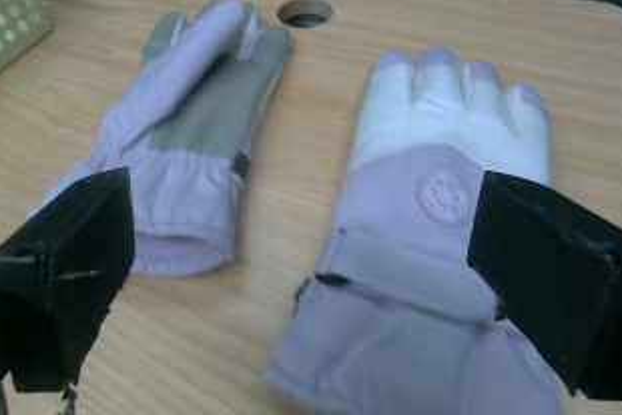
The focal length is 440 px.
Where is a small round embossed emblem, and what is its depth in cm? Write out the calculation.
Location: (444, 197)
Edge pixels: (431, 172), (456, 223)
Apparent size = sqrt((456 - 431)^2 + (223 - 172)^2) = 57 px
Physical size ≈ 2.8 cm
Depth = focal length * physical size / apparent size = 440 * 2.8 / 57 = 21.6 cm
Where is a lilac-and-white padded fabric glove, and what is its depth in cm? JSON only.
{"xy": [396, 347], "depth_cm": 17.9}
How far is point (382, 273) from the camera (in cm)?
19.5
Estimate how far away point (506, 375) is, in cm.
16.7
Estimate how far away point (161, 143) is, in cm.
26.4
